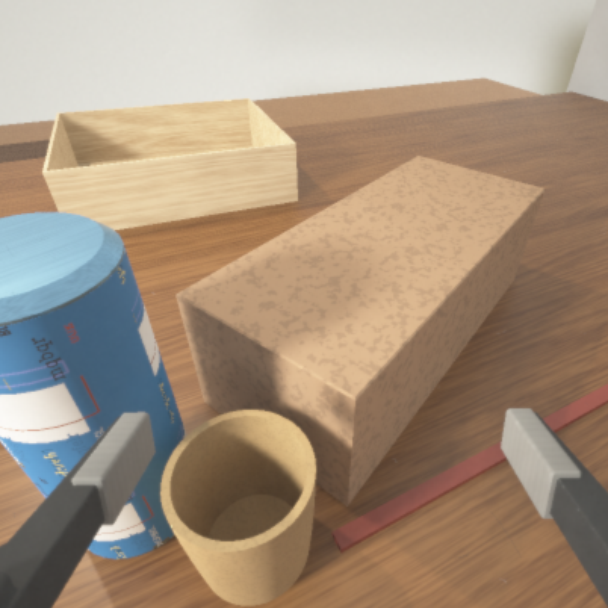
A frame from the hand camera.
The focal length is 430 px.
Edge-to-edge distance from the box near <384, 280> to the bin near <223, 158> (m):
0.128
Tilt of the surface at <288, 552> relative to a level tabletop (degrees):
87
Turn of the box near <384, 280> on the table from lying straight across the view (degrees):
50
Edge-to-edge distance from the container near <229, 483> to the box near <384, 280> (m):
0.010
